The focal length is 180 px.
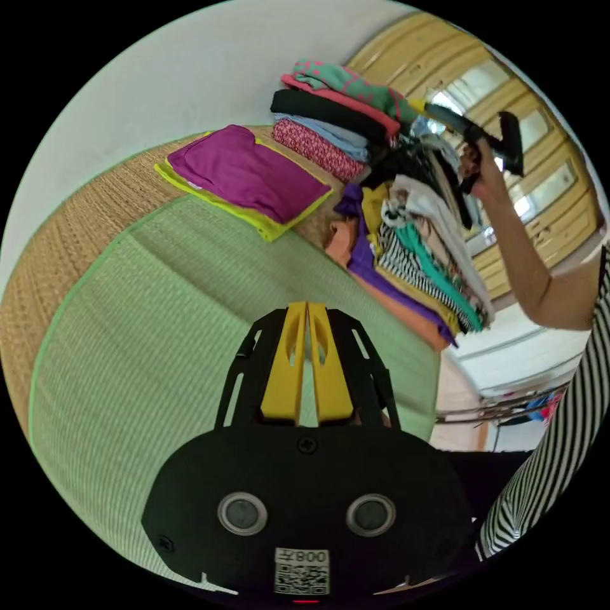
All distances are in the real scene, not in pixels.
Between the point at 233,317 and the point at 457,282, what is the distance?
39.3cm

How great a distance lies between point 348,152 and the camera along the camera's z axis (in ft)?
1.432

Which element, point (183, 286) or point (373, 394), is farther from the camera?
point (183, 286)

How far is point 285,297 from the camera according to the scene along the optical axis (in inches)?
10.32

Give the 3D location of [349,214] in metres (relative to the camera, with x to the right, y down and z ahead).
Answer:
(0.107, -0.242, 0.408)

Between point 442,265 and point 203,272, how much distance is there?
39.9cm

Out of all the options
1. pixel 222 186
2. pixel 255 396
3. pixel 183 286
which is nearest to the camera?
pixel 255 396

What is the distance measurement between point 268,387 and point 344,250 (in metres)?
0.291

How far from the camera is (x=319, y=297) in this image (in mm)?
293

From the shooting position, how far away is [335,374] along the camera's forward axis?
0.074 meters

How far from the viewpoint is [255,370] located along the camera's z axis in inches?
2.94

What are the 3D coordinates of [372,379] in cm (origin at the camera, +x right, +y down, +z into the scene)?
(2.8, 3.0, 7.1)

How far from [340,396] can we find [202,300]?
203 mm

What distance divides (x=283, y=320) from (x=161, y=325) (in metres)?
0.169

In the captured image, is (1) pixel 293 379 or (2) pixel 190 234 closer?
(1) pixel 293 379

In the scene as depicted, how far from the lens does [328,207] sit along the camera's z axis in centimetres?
42.2

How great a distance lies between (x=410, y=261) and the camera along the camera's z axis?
0.296 m

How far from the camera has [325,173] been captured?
1.548 ft

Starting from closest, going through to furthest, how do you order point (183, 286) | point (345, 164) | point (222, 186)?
1. point (183, 286)
2. point (222, 186)
3. point (345, 164)

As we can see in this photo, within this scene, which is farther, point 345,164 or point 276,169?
point 345,164

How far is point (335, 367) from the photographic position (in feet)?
0.253

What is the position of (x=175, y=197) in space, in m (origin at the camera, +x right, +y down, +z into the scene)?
(-0.226, -0.193, 0.221)

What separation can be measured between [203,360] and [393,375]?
323 millimetres
